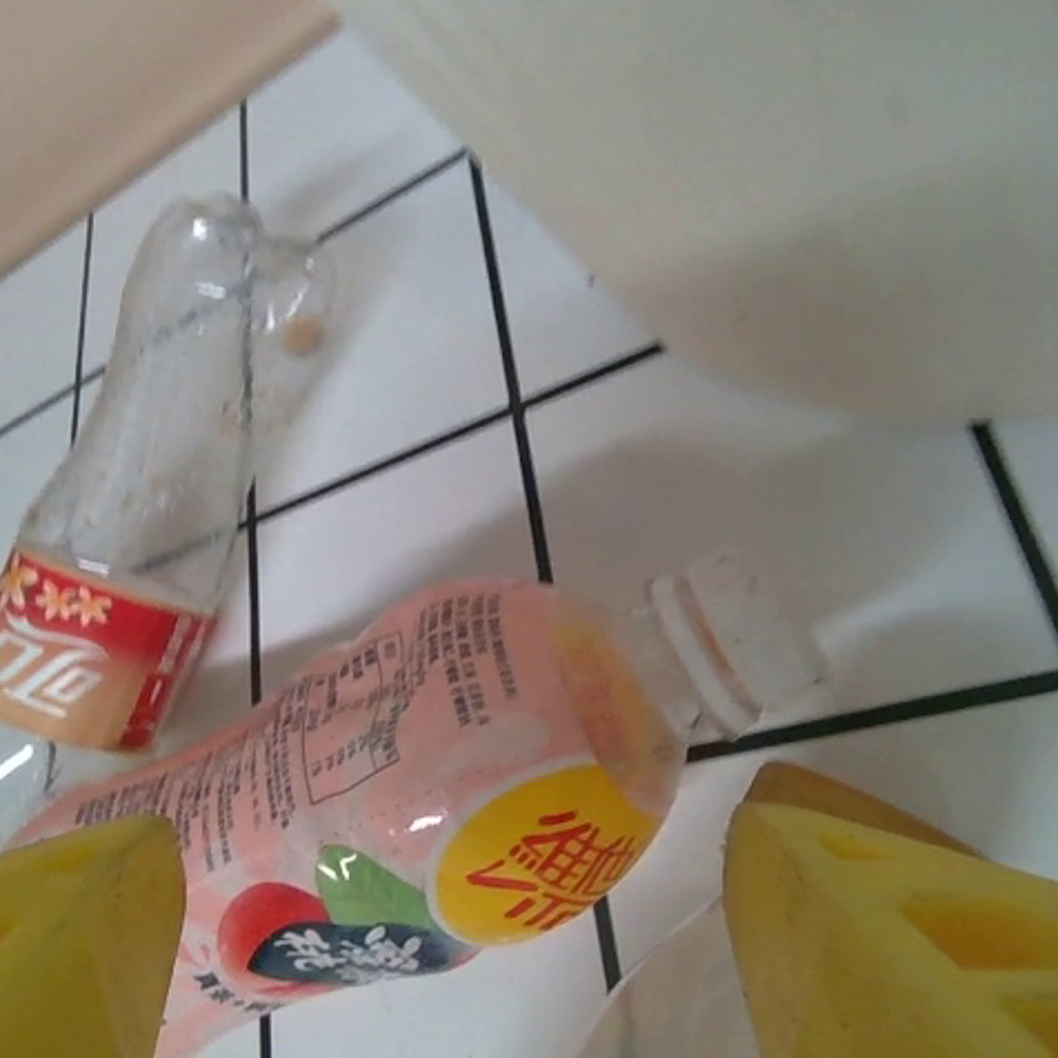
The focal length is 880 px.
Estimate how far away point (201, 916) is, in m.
0.18
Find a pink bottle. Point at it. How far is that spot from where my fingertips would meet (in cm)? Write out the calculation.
Where the fingertips would meet: at (450, 858), depth ≈ 9.3 cm
Pink bottle: at (432, 816), depth ≈ 14.5 cm
Forward = object depth - fingertip depth = 14.5 - 9.3 = 5.2 cm
Right of the fingertips ≈ -0.2 cm
Down from the fingertips ≈ 1.2 cm
Total distance = √(forward² + right² + down²) = √(5.2² + (-0.2)² + 1.2²) = 5.3 cm
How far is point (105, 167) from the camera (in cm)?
43.1
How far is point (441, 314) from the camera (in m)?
0.27
